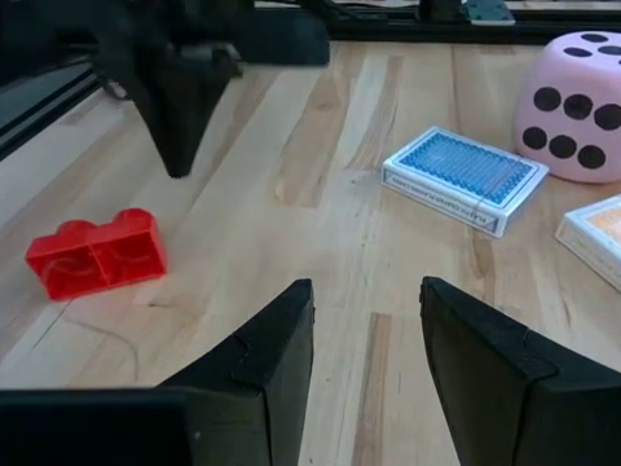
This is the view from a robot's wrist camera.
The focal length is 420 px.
direct distance the surface at (233, 233)–the brick at (97, 255): 7.8 cm
camera-nearest of the surface at (211, 197) and the brick at (97, 255): The brick at (97, 255)
camera proximity the surface at (39, 154) vs the surface at (185, 242): The surface at (185, 242)
viewer distance to the surface at (219, 256): 25.8 cm
less depth (the surface at (52, 141) vs the surface at (233, 233)): The surface at (233, 233)
depth at the surface at (553, 300): 21.4 cm
real distance the surface at (219, 256) to the surface at (52, 141): 22.9 cm
